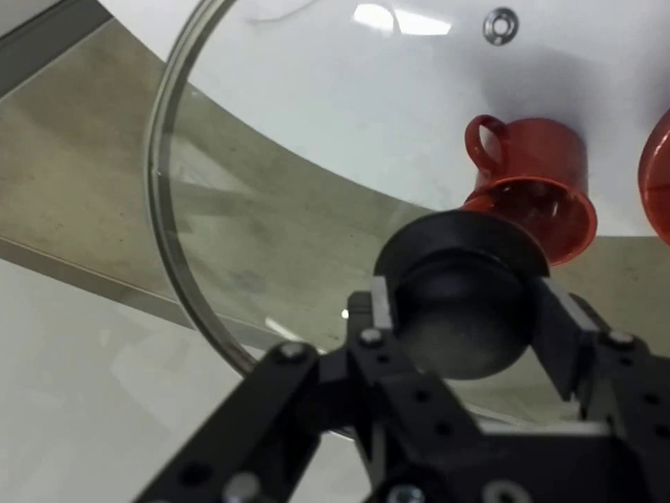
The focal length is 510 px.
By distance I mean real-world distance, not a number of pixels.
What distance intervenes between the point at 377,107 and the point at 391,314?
0.323 metres

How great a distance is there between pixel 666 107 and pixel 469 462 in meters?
0.373

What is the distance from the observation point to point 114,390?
7.232 feet

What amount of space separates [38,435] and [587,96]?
2.331 m

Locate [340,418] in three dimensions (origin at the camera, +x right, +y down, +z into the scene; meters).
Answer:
(0.001, 0.038, 0.118)

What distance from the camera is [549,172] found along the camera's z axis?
13.26 inches

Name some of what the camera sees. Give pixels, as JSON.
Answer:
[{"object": "lid", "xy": [310, 174]}]

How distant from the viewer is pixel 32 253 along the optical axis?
268.8 centimetres

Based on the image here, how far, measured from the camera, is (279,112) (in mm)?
472

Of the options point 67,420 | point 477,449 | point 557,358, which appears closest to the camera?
point 477,449

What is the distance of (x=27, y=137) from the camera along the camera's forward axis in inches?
80.03

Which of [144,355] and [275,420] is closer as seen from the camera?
[275,420]

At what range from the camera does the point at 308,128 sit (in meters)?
0.474

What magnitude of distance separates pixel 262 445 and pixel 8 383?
2.551 meters

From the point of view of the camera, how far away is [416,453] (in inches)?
3.35

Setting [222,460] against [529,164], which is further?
[529,164]

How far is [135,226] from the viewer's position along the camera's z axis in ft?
7.370

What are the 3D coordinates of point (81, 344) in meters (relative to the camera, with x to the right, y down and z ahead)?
(-1.121, 0.411, 2.344)
